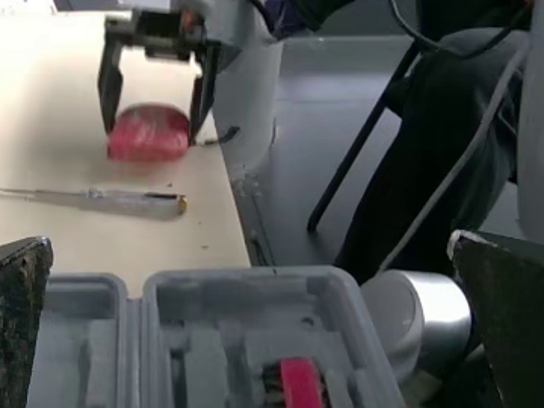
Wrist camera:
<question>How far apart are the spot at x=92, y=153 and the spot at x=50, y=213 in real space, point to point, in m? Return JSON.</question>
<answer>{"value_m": 0.074}</answer>
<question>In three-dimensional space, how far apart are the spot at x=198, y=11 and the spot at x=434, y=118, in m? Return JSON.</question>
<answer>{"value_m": 0.526}</answer>
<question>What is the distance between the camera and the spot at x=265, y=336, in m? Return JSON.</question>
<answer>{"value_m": 0.303}</answer>
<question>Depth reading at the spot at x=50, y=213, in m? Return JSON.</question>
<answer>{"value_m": 0.389}</answer>
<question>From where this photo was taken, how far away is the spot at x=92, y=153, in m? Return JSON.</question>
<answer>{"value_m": 0.446}</answer>
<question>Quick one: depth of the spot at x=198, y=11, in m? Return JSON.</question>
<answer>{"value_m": 0.402}</answer>
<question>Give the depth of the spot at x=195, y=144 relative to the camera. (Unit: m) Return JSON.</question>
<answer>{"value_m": 0.460}</answer>
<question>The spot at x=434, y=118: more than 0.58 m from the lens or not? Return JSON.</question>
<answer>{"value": true}</answer>
